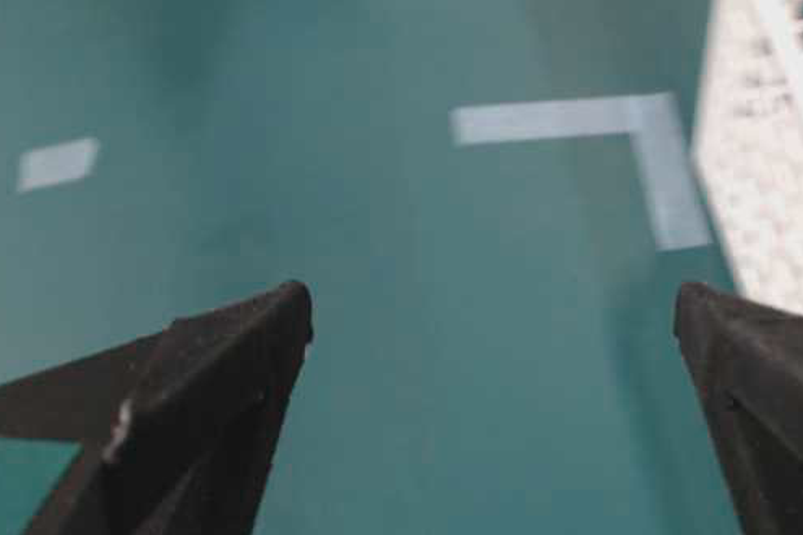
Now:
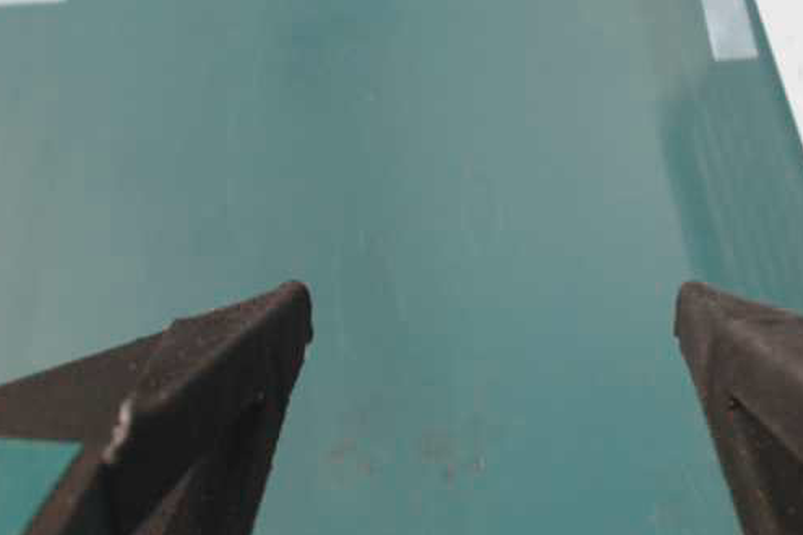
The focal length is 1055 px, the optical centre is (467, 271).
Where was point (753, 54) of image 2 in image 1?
[702, 240]
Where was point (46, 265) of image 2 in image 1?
out of view
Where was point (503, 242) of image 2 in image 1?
[436, 481]
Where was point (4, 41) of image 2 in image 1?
out of view
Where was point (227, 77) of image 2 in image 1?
[130, 292]
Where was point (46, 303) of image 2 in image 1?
out of view
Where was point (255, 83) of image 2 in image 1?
[160, 299]
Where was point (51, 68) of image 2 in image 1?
out of view
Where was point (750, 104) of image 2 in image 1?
hidden
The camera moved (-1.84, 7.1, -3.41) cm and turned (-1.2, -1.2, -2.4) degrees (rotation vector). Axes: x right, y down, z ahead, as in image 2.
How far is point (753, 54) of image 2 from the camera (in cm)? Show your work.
Match in image 1: (702, 240)
Lens distortion: small
With the camera's turn undone = (702, 240) rotated by (1.2, 1.2, 2.4) degrees = (727, 228)
Disparity in y = 228 - 54 = 174 px
Pixels from centre = 228 - 271 = -43 px
Depth = (focal length * move down - pixels from centre * move ahead) / disparity = (1055 * 7.1 - (-43) * (-3.41)) / 174 = (7490.5 - 146.63) / 174 = 7343.87 / 174 = 42.2 cm
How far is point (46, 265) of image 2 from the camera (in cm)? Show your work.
Match in image 1: out of view, so can't triangulate
Depth by eye ≈ 37.1 cm
